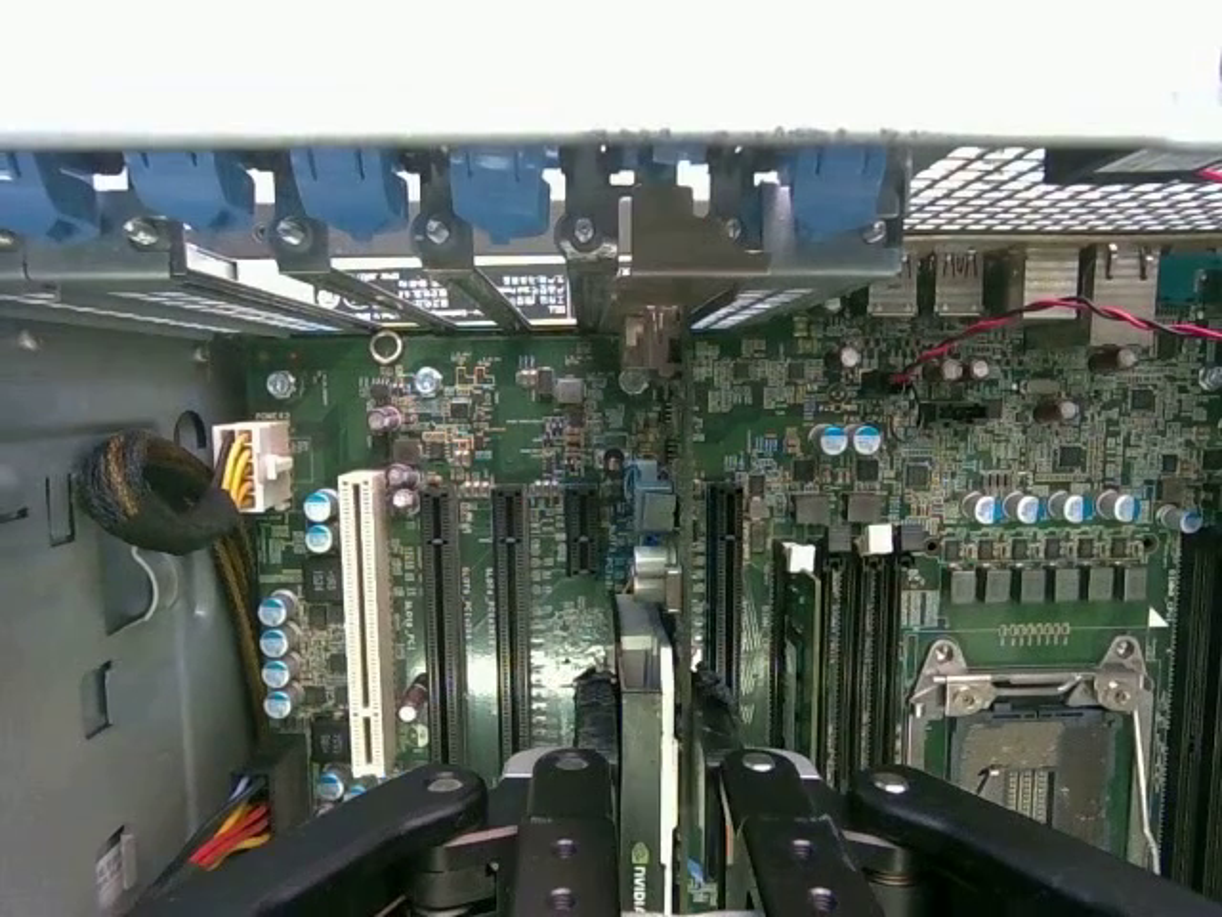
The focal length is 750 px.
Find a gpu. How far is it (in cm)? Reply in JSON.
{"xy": [646, 803], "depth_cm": 13.7}
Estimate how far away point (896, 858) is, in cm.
9.4
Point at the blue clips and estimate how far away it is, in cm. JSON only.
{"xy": [344, 191], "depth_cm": 9.1}
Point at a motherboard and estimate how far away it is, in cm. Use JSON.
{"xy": [917, 478], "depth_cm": 21.9}
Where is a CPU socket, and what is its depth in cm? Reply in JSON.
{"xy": [1022, 736], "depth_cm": 22.7}
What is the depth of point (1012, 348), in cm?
21.7
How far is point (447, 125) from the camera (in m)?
0.064
